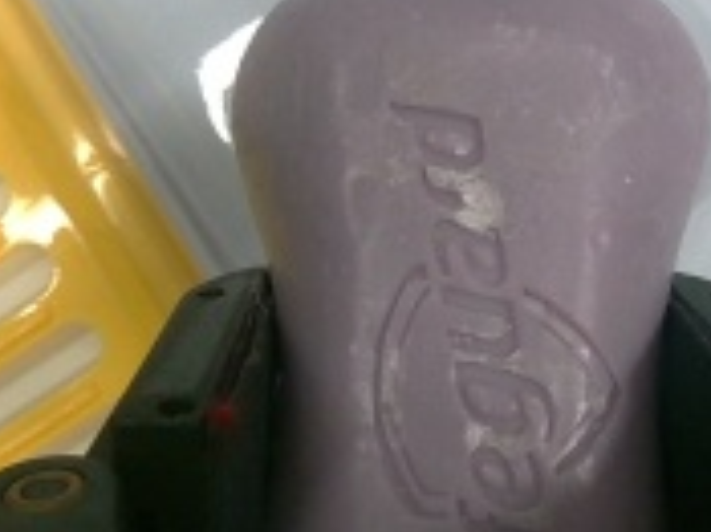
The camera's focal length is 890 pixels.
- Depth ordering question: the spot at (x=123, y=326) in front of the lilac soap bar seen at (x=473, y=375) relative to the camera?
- No
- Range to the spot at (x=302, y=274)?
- Approx. 83 millimetres
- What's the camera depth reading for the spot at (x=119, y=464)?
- Approx. 71 millimetres
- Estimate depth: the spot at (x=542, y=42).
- Approx. 81 millimetres
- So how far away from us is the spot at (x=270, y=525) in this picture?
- Approx. 83 millimetres
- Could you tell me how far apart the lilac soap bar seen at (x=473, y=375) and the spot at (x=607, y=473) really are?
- Approx. 14 millimetres
